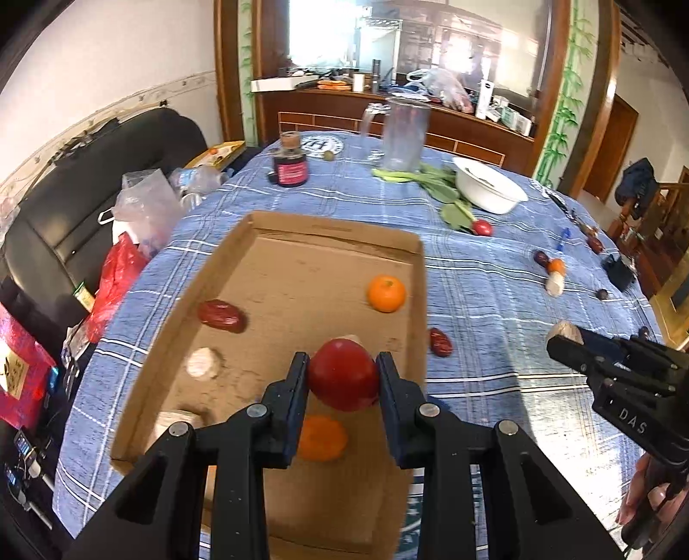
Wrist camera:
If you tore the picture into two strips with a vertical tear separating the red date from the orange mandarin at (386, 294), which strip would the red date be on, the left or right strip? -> Left.
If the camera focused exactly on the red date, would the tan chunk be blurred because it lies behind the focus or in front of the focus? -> In front of the focus.
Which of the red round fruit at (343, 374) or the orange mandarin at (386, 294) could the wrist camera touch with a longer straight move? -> The orange mandarin.
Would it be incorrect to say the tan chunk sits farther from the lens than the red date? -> Yes.
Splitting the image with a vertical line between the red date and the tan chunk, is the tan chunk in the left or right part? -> Right.
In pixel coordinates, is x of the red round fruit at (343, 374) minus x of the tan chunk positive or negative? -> Negative.
